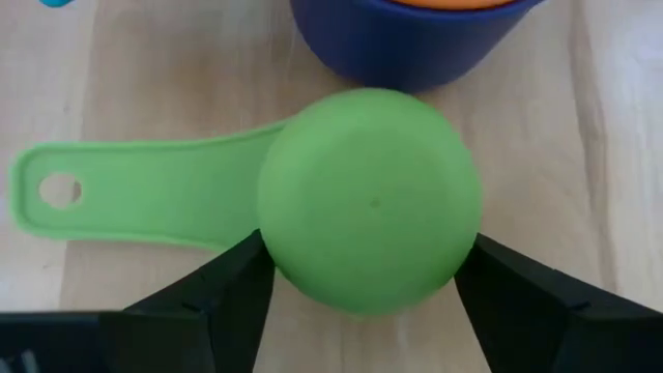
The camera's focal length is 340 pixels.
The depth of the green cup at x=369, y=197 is 8.1cm.
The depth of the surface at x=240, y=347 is 7.6cm.
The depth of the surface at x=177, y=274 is 11.6cm.
